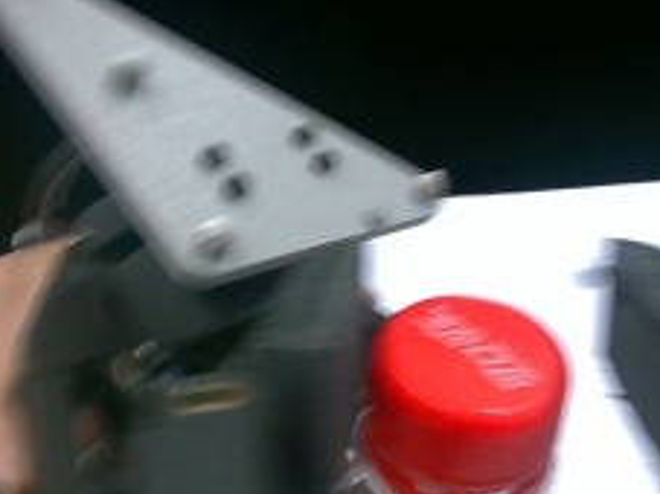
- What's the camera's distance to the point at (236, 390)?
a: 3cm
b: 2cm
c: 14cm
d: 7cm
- d
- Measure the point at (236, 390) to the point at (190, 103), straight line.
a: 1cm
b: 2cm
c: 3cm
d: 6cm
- d
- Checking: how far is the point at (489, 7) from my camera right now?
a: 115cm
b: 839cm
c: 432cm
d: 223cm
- a
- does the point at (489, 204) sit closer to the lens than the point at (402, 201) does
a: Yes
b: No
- b
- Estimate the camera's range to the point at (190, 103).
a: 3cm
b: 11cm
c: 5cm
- b
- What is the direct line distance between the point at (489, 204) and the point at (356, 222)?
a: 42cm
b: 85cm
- a
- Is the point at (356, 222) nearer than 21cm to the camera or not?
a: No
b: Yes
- b
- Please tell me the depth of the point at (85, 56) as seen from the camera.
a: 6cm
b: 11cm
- b
